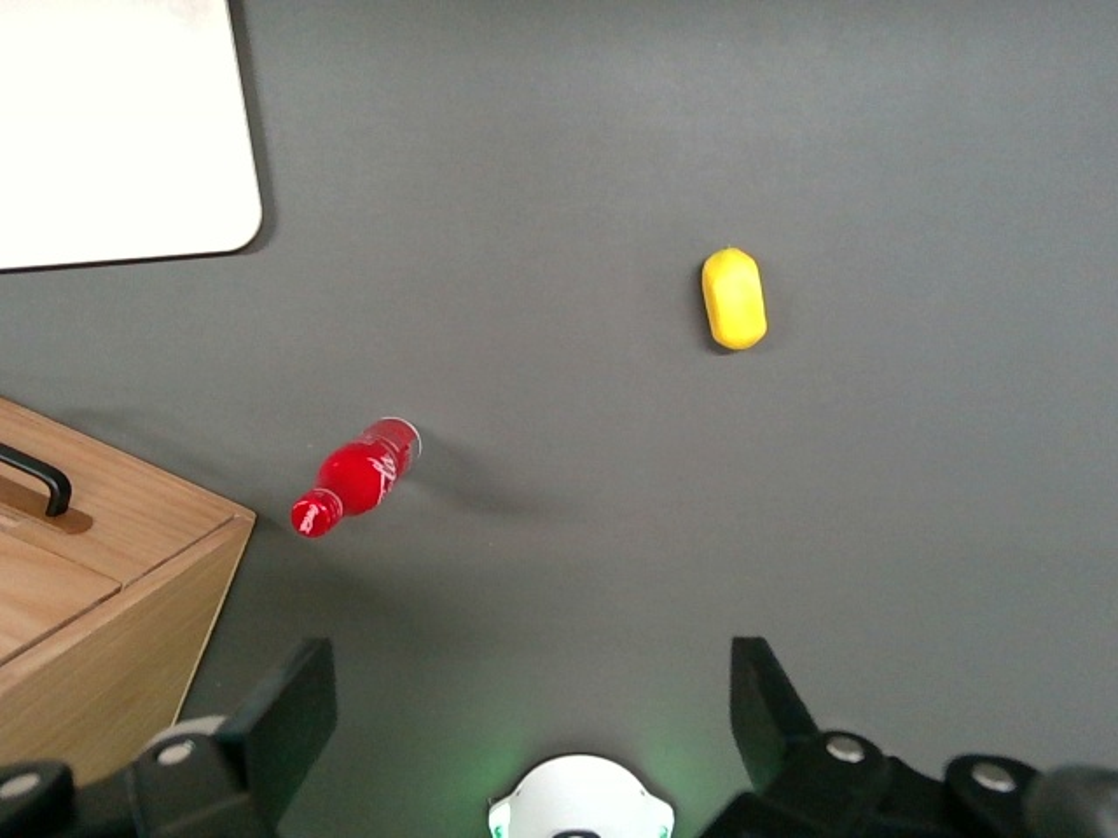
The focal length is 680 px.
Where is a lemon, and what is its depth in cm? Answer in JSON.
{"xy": [734, 297], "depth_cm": 53.6}
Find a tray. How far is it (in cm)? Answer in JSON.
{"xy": [105, 142], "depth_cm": 56.2}
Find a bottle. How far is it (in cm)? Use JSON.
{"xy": [358, 477], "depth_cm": 48.9}
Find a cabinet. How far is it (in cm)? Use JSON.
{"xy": [88, 611], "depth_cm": 43.1}
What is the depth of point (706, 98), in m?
0.548
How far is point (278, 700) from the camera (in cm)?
11.4
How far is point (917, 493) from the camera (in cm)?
62.2
